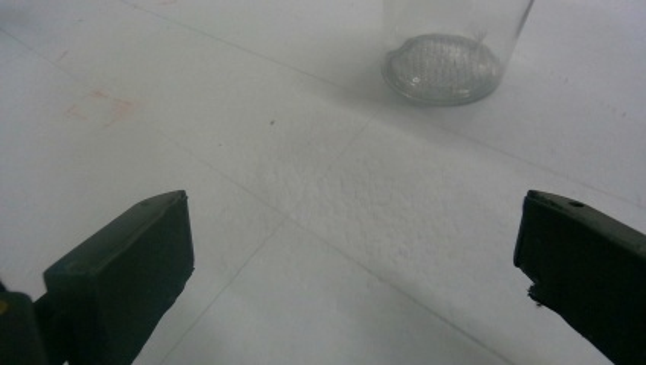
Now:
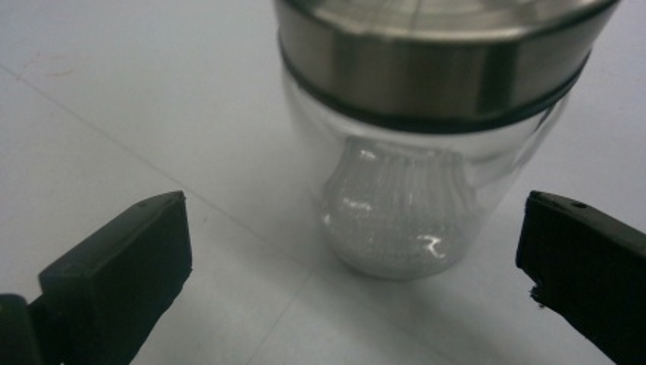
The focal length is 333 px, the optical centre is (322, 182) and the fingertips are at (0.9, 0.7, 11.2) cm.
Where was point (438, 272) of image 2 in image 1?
[473, 102]
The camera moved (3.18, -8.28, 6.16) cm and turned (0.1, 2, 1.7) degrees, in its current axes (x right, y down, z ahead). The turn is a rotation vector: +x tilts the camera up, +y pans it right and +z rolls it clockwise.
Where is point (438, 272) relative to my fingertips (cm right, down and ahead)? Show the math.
In image 1: (473, 102)
Lens distortion: small
Without the rotation = (473, 102) rotated by (-0.1, -2, -1.7) degrees = (457, 100)
Parallax in y = 100 - 272 = -172 px
Pixels from centre = 100 - 182 = -82 px
Depth = (focal length * move down - pixels from centre * move ahead) / parallax = (333 * (-8.28) - (-82) * 6.16) / (-172) = (-2757.24 - (-505.12)) / (-172) = -2252.12 / (-172) = 13.1 cm
Right of the camera = (x - centre x) * depth / focal length = (438 - 322) * 13.1 / 333 = 4.6 cm
Down from the camera = (y - centre y) * depth / focal length = (272 - 182) * 13.1 / 333 = 3.5 cm
Offset = (right, down, depth) - fingertips = (4.6, 3.5, 13.1) - (0.9, 0.7, 11.2) = (3.7, 2.8, 1.9) cm
If I closed now, would that point be between the fingertips? no
